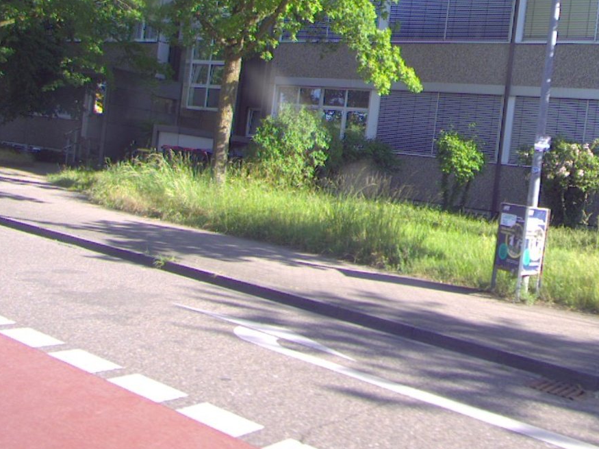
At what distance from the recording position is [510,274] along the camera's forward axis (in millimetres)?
9007

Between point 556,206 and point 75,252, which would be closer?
point 75,252

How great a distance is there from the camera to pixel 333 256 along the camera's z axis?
37.7 feet

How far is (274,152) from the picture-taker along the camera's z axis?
1844 centimetres

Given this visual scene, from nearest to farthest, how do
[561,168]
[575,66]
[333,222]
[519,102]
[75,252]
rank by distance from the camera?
[75,252]
[333,222]
[561,168]
[575,66]
[519,102]

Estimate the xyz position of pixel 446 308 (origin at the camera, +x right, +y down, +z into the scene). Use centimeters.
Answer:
(178, 99, 808)

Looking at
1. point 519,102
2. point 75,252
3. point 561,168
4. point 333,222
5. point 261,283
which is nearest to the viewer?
point 261,283

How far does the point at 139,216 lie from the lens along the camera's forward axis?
49.2 ft

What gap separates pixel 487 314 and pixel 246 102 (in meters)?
22.5

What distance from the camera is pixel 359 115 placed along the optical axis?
2926cm

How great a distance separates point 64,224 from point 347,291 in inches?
240

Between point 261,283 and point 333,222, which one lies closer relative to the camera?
point 261,283

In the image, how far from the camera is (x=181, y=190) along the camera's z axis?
15.0 meters

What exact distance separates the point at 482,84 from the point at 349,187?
6.27 m

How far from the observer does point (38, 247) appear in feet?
34.7

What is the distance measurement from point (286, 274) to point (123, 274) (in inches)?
80.4

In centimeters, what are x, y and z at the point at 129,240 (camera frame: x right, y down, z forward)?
(-259, 22, 1146)

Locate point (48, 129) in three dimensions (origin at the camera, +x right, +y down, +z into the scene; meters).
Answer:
(-12.49, -4.80, 37.81)

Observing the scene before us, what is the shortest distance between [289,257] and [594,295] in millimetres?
4791

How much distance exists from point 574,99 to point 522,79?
188 cm

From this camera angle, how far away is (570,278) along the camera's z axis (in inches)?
369

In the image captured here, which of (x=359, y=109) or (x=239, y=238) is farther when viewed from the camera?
(x=359, y=109)

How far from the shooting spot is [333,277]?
378 inches
